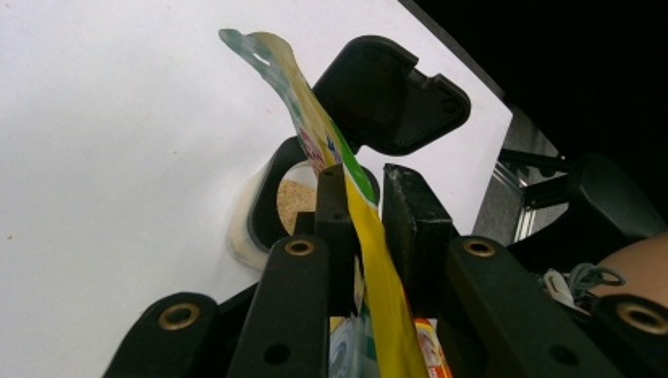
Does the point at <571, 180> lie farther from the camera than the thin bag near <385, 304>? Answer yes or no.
Yes.
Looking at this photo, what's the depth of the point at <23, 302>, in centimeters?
19.9 centimeters.
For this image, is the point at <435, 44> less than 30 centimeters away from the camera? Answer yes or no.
No.
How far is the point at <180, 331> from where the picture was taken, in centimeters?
5.5 centimeters.
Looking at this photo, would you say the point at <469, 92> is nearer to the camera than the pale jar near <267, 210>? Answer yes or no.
No.
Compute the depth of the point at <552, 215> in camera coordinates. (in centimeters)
148.0 centimeters.
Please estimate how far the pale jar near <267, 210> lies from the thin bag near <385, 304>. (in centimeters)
12.6 centimeters.
